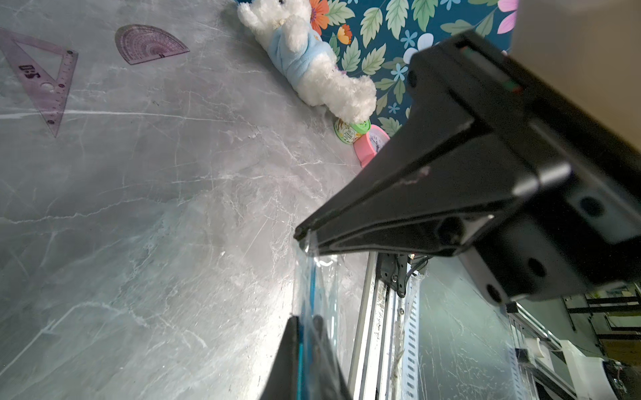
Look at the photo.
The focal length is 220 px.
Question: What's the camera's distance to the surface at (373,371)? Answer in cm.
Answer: 32.6 cm

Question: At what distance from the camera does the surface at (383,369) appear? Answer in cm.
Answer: 33.7 cm

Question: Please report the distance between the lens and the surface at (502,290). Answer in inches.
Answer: 3.6 in

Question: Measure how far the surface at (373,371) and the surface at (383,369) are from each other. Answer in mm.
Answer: 20 mm

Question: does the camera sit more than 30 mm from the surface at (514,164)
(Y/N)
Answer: Y

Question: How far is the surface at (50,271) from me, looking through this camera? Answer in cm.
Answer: 19.2 cm

